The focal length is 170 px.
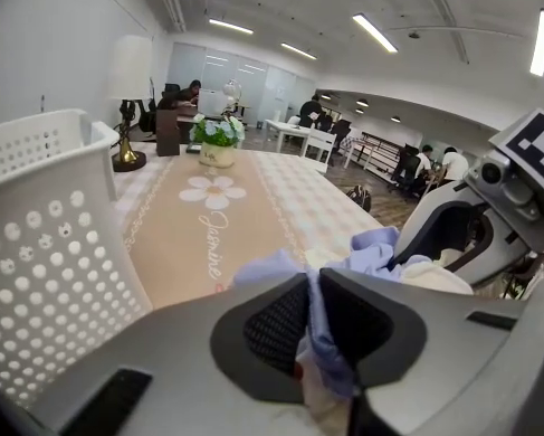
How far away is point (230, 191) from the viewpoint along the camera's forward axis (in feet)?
1.550

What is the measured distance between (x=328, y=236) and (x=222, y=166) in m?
0.429

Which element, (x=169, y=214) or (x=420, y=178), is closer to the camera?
(x=169, y=214)

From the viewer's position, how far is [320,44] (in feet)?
11.450

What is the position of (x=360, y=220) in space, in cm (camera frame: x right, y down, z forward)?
(26.4, 1.5, 46.6)

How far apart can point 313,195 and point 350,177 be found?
3144 millimetres

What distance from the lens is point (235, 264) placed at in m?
0.291

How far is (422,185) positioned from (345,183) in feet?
6.362

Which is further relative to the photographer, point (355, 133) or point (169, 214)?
point (355, 133)

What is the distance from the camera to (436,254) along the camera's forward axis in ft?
0.417

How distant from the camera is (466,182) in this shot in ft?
0.294

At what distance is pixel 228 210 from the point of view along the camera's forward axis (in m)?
0.403

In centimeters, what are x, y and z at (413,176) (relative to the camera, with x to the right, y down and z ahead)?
(269.8, -73.0, 245.0)

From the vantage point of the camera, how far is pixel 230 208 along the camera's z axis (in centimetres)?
41.2

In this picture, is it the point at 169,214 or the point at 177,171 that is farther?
the point at 177,171

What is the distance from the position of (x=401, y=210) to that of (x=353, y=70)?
432.6 centimetres

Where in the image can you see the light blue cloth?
(323, 338)

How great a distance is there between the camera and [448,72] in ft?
4.625
